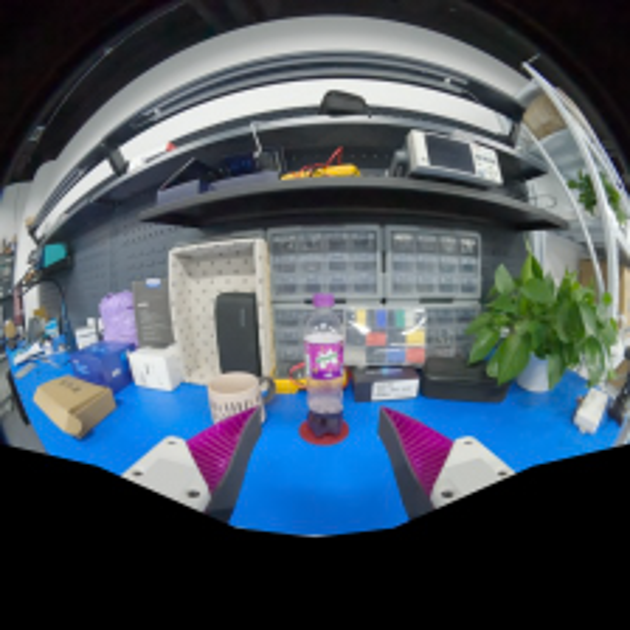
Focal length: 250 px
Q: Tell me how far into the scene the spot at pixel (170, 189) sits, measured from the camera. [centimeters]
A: 49.3
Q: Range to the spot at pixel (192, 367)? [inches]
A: 23.7
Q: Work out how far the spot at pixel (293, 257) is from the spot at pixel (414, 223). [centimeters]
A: 40.3
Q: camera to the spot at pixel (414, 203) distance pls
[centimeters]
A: 54.1
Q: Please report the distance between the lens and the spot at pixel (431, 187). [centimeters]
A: 38.9
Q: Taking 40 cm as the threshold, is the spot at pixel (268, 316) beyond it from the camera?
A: Yes
